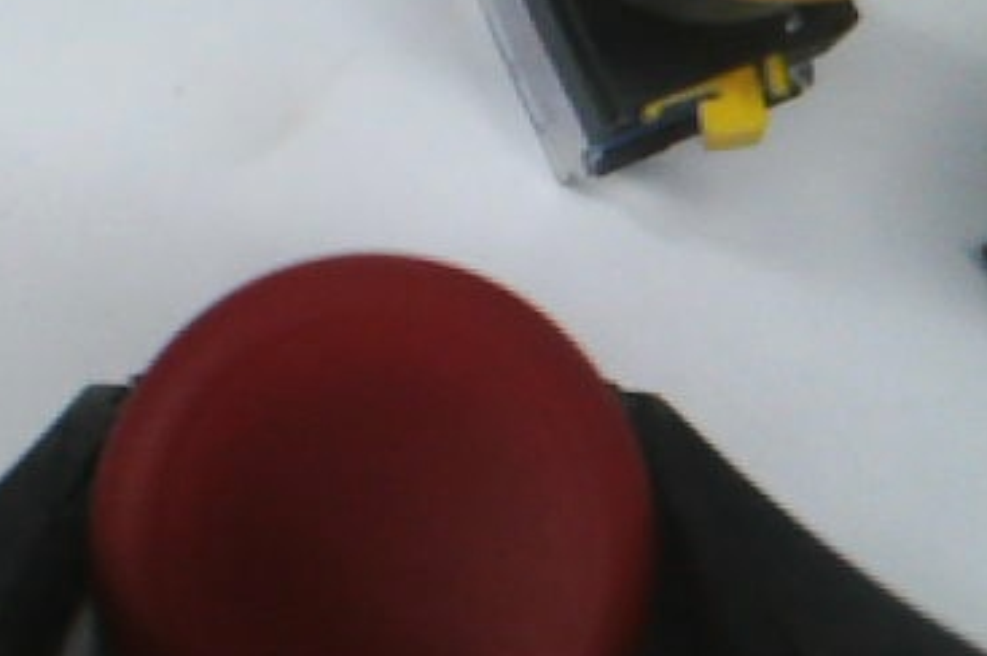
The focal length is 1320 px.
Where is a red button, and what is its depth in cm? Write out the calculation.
Location: (375, 539)
Edges: (92, 548), (649, 548)
Span in pixels = 649 − 92 = 557 px
Actual span ≈ 3.9 cm
Distance = focal length × actual span ÷ span in pixels = 1320 × 3.9 ÷ 557 = 9.2 cm
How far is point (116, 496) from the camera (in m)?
0.094
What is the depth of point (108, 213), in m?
0.169
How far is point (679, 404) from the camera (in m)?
0.164
